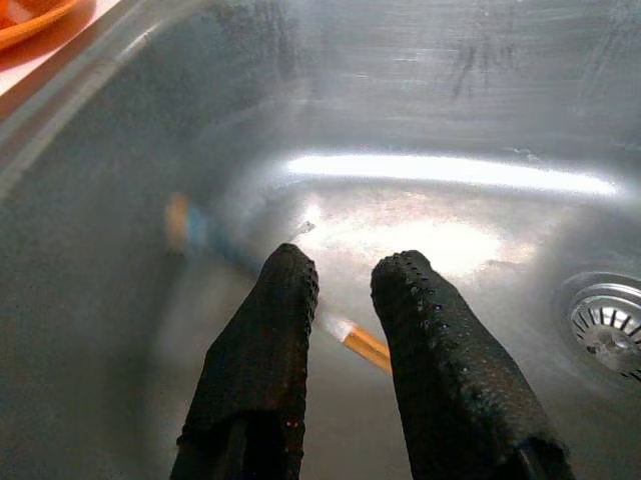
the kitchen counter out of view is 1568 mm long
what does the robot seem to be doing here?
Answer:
probably picking up or putting down a thin stick-like object
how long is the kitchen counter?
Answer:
1568 mm
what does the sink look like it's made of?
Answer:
it looks like stainless steel.
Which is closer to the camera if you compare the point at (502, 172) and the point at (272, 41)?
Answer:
point at (272, 41)
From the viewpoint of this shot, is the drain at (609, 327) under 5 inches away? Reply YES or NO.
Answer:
NO
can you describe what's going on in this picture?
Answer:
two black, textured gripper fingers reach down into a shiny metal sink. a thin stick-like object with orange and bluish parts lies beyond them, partly blurred, and there's a drain off to the right. part of something orange shows in the top left corner.
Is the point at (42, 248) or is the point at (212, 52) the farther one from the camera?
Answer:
point at (212, 52)
